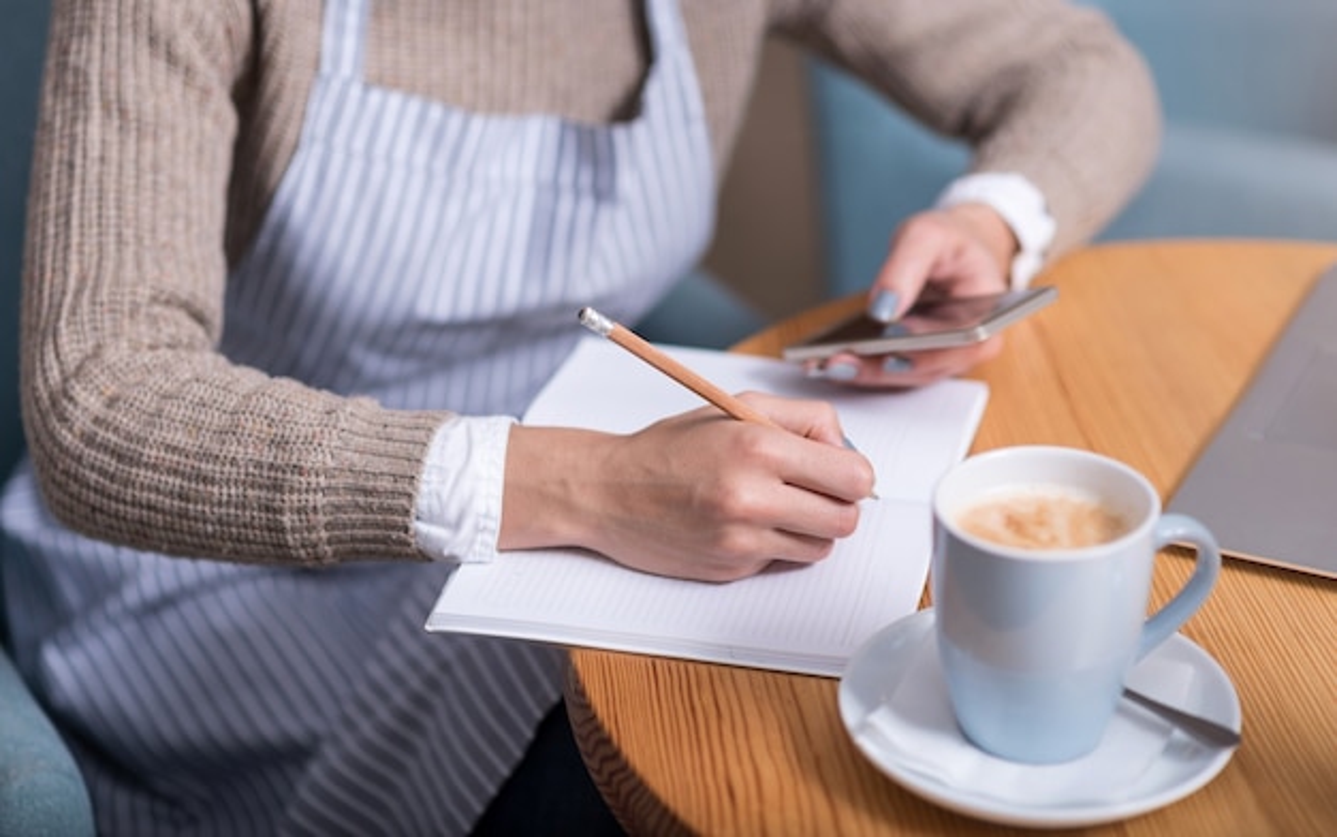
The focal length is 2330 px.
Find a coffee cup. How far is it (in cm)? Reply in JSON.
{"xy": [1051, 594], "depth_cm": 84.3}
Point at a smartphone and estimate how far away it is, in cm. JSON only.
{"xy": [925, 325], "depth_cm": 121.3}
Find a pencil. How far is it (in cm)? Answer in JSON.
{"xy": [678, 370], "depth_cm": 102.1}
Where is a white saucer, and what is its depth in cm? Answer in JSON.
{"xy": [1019, 812], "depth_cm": 86.0}
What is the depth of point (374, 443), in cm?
106.5
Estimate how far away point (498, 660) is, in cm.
122.9
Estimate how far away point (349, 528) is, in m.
1.061
